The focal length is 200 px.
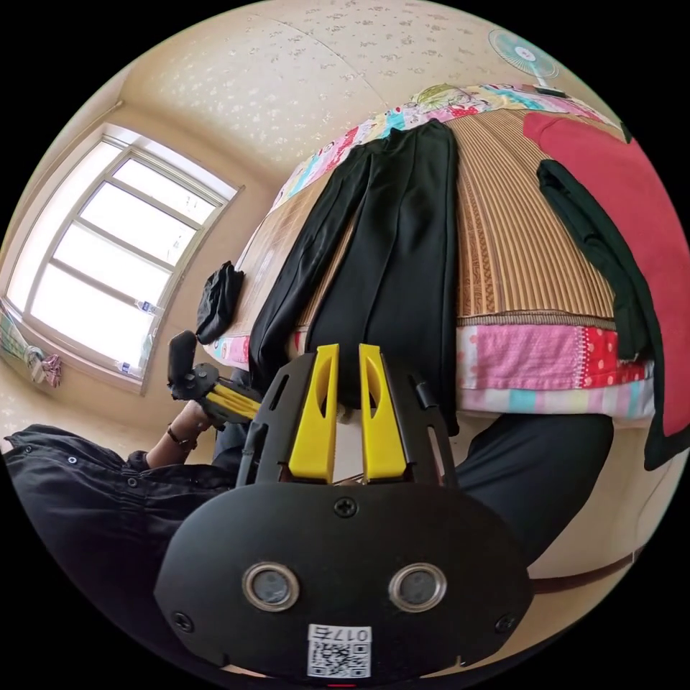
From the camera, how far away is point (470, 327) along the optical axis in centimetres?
19.5

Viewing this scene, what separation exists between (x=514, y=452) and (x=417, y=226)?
0.354 m

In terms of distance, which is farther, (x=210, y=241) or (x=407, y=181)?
(x=210, y=241)

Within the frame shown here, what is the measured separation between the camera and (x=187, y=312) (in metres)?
1.350

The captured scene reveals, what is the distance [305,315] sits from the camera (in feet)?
1.317

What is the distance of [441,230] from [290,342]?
353mm

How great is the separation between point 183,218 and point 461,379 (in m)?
2.367

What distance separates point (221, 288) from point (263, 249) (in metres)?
0.286

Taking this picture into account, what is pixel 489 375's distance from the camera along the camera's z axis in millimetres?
182

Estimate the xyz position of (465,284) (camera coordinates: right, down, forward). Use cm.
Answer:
(14.8, -8.3, 21.2)

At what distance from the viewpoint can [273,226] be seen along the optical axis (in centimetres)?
93.8

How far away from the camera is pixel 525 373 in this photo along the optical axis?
0.154 meters

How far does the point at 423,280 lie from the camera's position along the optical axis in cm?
25.2

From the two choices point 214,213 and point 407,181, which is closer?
point 407,181

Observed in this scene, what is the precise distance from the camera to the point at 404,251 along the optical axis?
29.4 centimetres

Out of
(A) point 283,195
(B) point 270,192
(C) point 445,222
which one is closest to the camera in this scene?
(C) point 445,222

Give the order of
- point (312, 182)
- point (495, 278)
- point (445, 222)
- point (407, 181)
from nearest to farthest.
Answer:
point (495, 278) → point (445, 222) → point (407, 181) → point (312, 182)

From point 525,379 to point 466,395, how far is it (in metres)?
0.070

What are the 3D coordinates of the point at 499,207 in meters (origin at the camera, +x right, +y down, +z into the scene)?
(0.232, -0.217, 0.198)

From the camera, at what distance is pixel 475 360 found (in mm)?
190

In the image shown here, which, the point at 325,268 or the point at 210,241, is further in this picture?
the point at 210,241

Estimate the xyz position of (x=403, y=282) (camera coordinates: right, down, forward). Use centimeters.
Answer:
(8.6, -10.2, 27.3)

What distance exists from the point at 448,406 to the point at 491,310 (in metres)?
0.124
